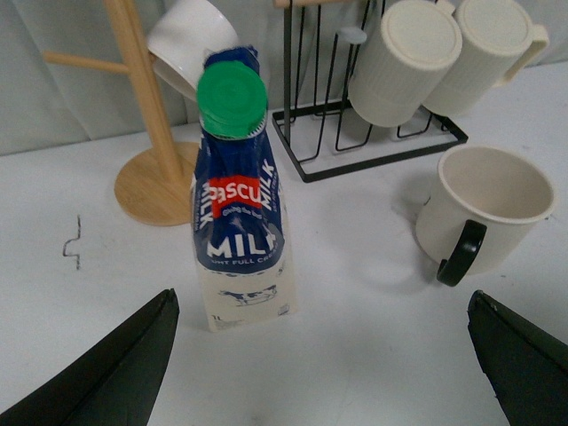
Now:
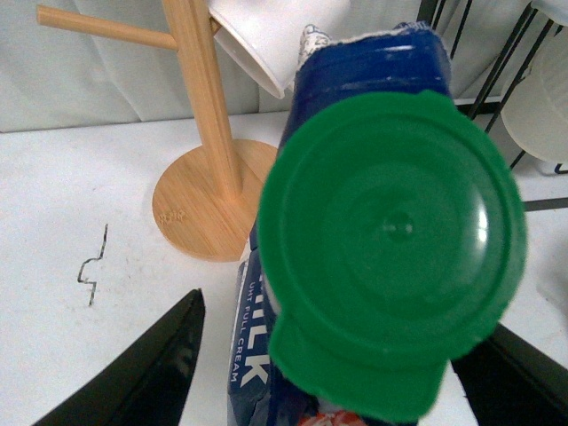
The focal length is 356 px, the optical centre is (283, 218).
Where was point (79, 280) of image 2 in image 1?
[64, 255]
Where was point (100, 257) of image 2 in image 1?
[78, 237]
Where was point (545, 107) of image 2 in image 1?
[366, 91]
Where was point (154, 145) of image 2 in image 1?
[106, 155]
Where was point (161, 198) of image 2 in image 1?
[121, 188]
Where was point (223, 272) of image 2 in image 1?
[178, 230]
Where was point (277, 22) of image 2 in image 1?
[192, 52]
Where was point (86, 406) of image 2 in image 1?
on the gripper
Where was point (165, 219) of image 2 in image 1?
[127, 202]
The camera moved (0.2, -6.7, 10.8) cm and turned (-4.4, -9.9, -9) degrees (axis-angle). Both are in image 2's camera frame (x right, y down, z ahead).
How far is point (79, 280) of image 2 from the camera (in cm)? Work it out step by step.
In image 1: (64, 255)
Lens distortion: small
Without the rotation = (64, 255) rotated by (4.4, 9.9, 9) degrees = (141, 198)
Disparity in y = 198 − 280 = -82 px
Pixels from centre = 198 − 218 = -20 px
Depth = (focal length × move down − pixels from centre × move ahead) ÷ disparity = (356 × (-6.7) − (-20) × 10.8) ÷ (-82) = (-2385.2 − (-216)) ÷ (-82) = -2169.2 ÷ (-82) = 26.5 cm
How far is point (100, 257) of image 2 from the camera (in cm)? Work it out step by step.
In image 1: (78, 237)
Lens distortion: small
Without the rotation = (78, 237) rotated by (4.4, 9.9, 9) degrees = (154, 184)
Disparity in y = 184 − 257 = -73 px
Pixels from centre = 184 − 218 = -34 px
Depth = (focal length × move down − pixels from centre × move ahead) ÷ disparity = (356 × (-6.7) − (-34) × 10.8) ÷ (-73) = (-2385.2 − (-367.2)) ÷ (-73) = -2018 ÷ (-73) = 27.6 cm
